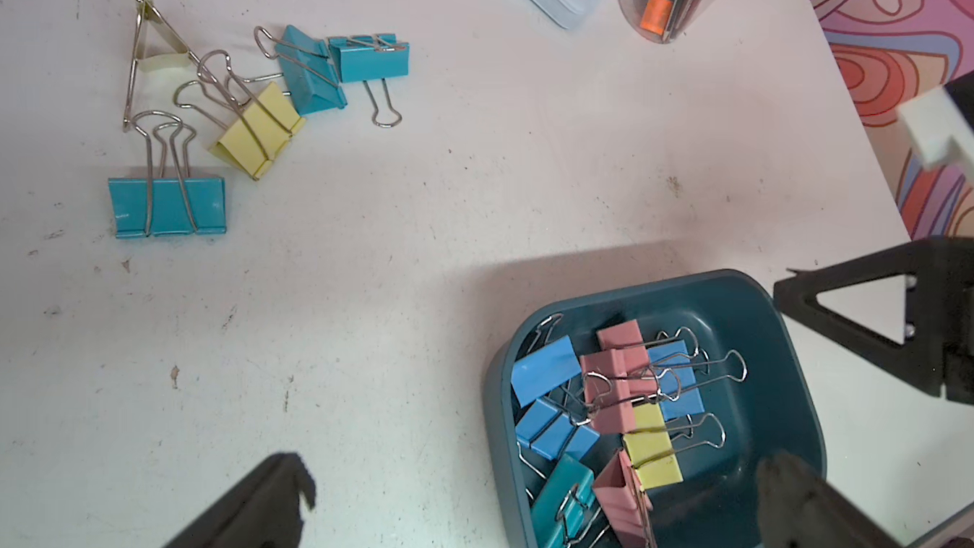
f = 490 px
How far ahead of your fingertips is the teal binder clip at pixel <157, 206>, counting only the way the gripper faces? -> 18 cm
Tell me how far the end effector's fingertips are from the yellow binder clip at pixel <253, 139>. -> 28 cm
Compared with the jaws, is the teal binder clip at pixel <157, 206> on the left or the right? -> left
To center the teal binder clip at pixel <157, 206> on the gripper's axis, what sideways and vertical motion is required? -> 20 cm to the left, then 3 cm down
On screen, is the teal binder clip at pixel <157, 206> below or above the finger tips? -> above
